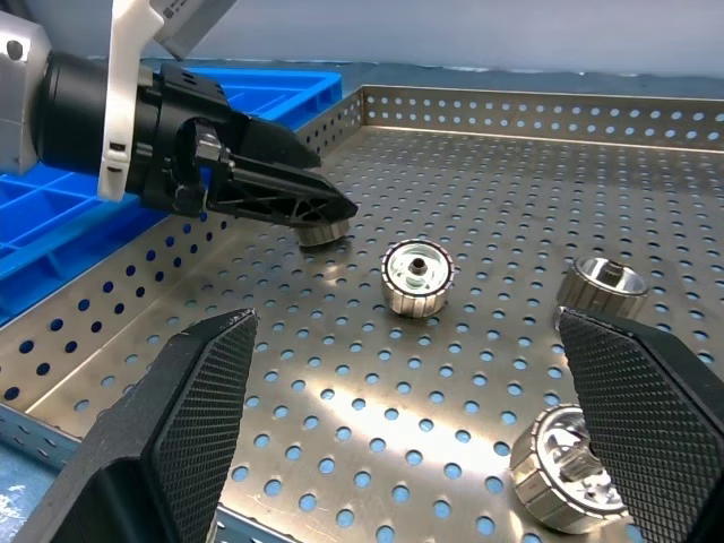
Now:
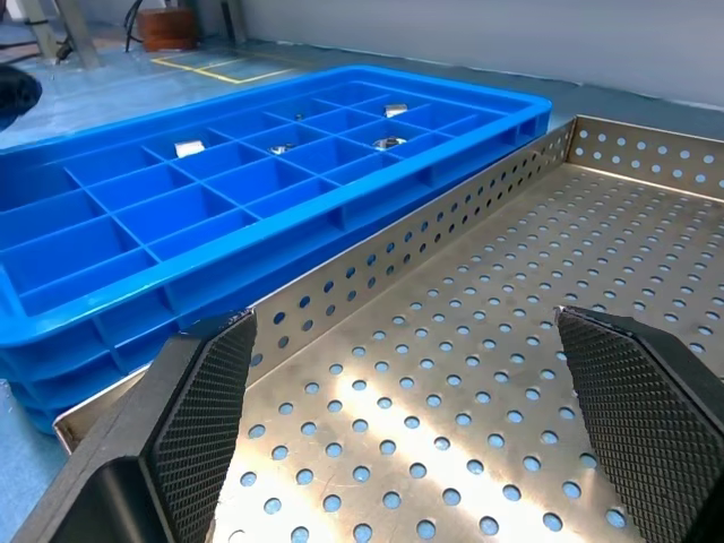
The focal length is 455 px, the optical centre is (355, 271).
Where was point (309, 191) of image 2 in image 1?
hidden
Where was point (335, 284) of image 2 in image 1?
[174, 239]
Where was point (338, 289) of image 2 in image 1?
[178, 243]
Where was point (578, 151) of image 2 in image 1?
[371, 114]
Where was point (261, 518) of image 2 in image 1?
hidden
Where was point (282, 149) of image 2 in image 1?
hidden
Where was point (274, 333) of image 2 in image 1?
[127, 285]
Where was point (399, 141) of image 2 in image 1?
hidden
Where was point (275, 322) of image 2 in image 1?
[126, 276]
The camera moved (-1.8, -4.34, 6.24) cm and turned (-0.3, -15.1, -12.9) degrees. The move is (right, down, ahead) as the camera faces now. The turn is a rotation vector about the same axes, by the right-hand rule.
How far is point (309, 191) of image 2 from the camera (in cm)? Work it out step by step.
Same point in image 1: hidden, so can't triangulate
Depth by eye ≈ 30.9 cm
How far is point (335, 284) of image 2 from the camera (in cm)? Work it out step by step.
Same point in image 1: (174, 239)
Lens distortion: small
Corrected for the turn = (174, 239) rotated by (0.3, 15.1, 12.9) degrees = (312, 214)
Parallax in y = 214 − 284 = -70 px
Pixels from centre = 214 − 271 = -57 px
Depth = (focal length × move down − pixels from centre × move ahead) ÷ parallax = (455 × (-4.34) − (-57) × 6.24) ÷ (-70) = (-1974.7 − (-355.68)) ÷ (-70) = -1619.02 ÷ (-70) = 23.1 cm
